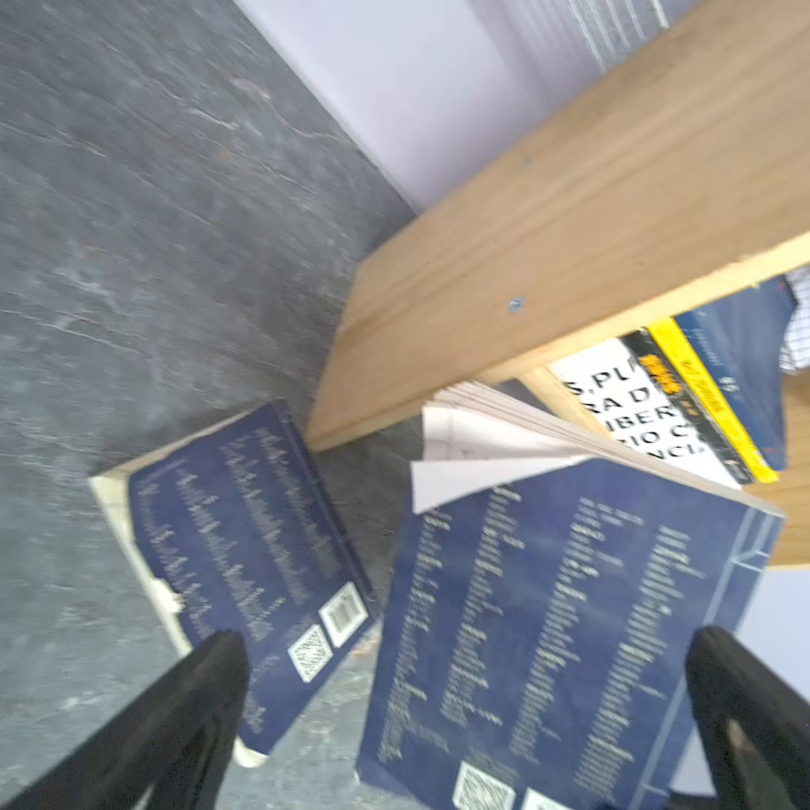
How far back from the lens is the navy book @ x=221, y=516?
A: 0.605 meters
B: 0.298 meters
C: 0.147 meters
B
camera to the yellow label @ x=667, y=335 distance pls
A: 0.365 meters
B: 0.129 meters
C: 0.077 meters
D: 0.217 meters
D
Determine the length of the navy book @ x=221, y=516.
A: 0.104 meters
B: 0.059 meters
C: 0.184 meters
C
